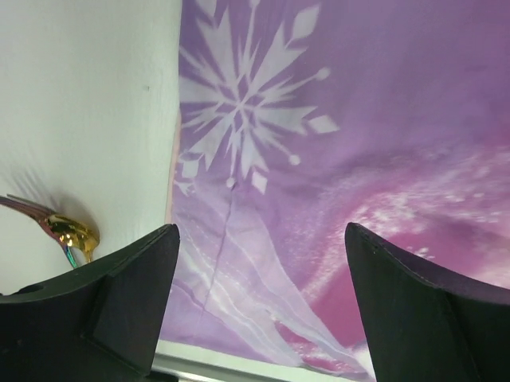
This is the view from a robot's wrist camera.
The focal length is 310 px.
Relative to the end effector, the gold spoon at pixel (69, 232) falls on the left.
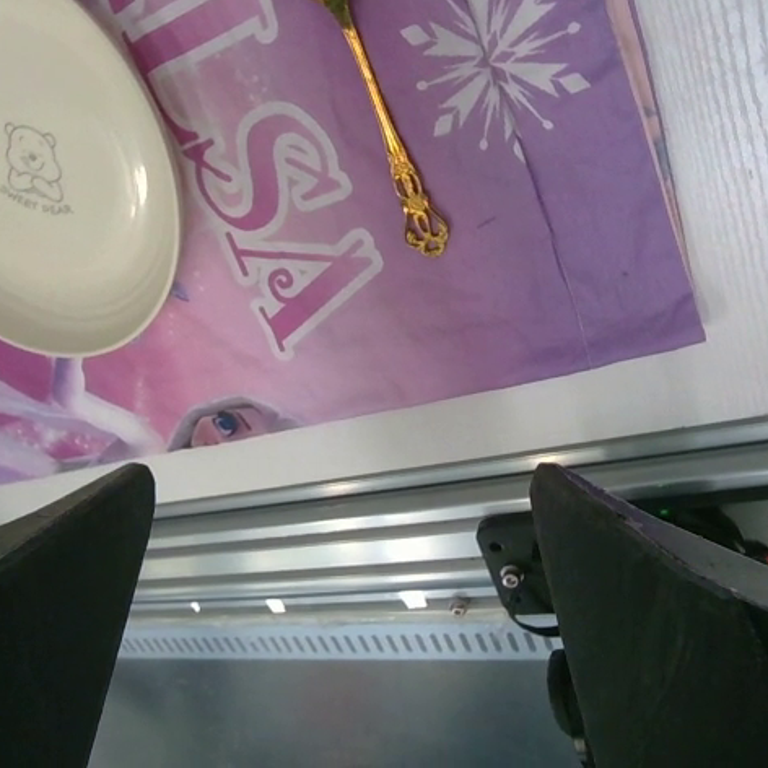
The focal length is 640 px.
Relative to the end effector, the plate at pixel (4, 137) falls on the left.
